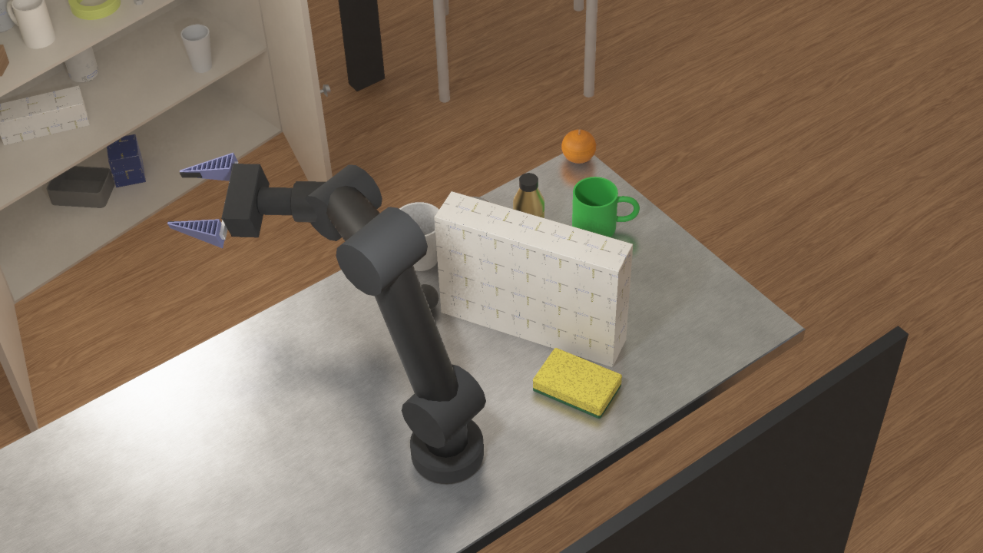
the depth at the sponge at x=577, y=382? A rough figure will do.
Maybe 7 feet.

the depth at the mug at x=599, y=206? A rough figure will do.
Maybe 7 feet.

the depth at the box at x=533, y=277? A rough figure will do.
Maybe 7 feet.

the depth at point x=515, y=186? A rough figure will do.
Maybe 8 feet.

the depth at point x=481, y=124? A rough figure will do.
Maybe 12 feet.

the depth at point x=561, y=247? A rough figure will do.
Maybe 7 feet.

